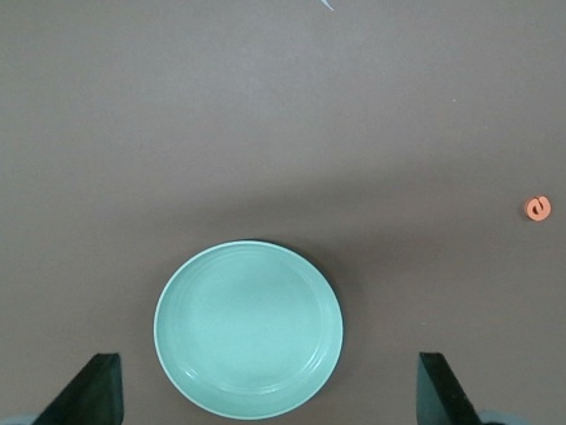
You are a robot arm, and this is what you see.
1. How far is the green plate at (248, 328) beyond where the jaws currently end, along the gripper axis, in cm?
37.0 centimeters.
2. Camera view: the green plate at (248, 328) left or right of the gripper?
Left.
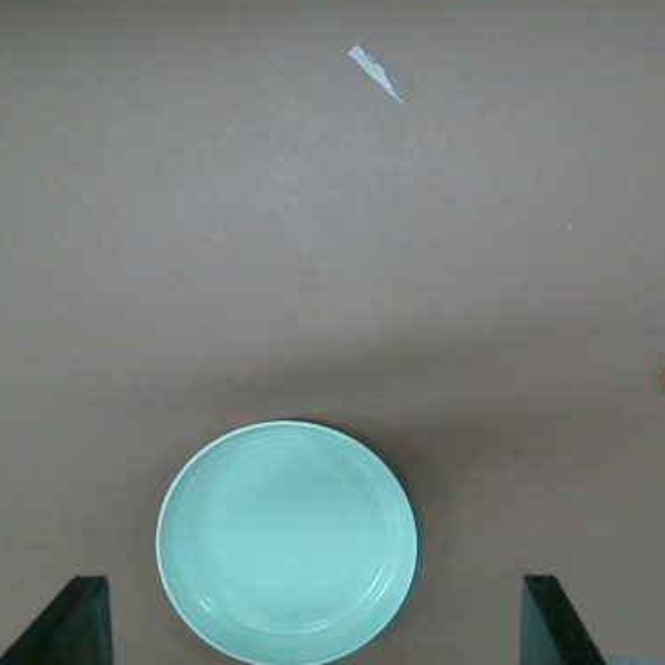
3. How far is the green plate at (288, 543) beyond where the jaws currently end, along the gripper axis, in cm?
37.4 centimeters.
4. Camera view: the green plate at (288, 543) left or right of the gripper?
Left.
